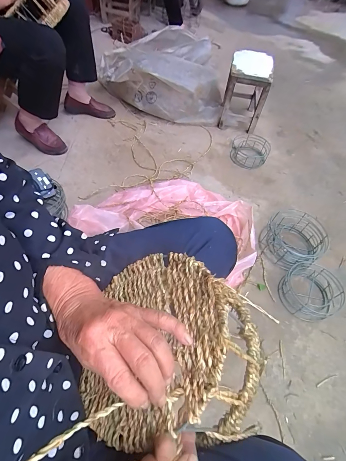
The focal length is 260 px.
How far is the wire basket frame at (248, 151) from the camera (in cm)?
129.0
